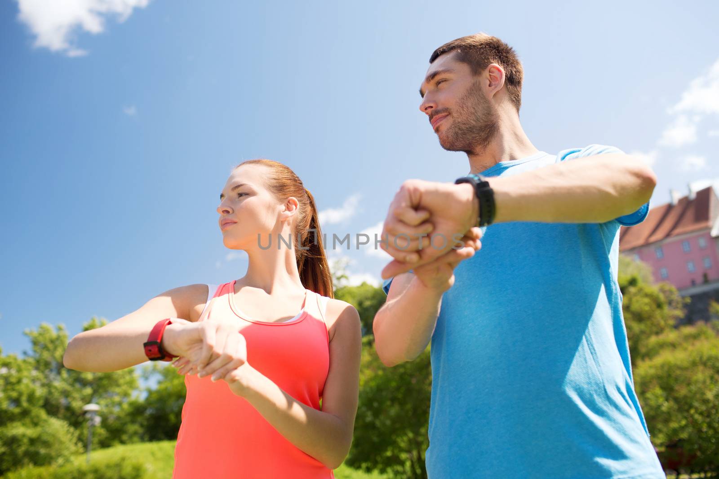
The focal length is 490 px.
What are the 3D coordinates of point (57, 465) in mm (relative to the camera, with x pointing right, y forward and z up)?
(-9659, 15695, -7249)

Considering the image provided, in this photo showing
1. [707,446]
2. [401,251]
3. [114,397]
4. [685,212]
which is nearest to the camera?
[401,251]

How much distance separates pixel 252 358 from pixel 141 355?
0.45 meters

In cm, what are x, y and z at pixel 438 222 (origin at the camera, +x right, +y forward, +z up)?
(22, 136, 5)

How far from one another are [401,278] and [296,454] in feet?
2.76

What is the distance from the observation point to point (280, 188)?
2682 millimetres

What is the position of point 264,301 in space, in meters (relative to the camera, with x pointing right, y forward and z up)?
(-0.45, 2.36, -0.30)

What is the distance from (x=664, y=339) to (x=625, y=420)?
2311 centimetres

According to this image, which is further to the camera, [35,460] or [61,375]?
[61,375]

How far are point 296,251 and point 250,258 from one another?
326mm

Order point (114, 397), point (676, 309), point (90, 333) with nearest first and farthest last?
point (90, 333)
point (676, 309)
point (114, 397)

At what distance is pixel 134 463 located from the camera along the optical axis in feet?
46.0

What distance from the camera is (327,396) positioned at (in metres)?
2.13

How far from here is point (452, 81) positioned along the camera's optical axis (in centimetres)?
245

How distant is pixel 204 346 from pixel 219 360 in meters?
0.06

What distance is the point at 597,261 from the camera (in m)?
1.86

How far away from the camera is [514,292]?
1.80 metres

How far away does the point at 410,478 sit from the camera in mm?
14680

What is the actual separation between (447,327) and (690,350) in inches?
679

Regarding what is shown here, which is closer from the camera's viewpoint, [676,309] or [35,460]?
[35,460]

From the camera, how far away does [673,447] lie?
46.8 ft

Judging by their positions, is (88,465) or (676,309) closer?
(88,465)

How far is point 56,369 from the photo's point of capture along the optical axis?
40750 millimetres
